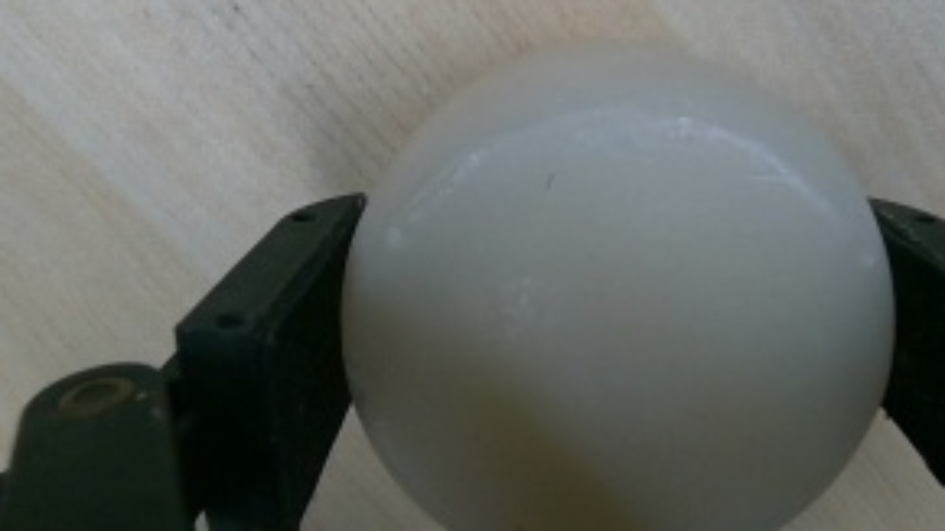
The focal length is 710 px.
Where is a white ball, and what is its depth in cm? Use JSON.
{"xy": [617, 298], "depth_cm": 7.4}
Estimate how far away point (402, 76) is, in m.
0.105
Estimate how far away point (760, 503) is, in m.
0.081
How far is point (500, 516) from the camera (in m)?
0.083
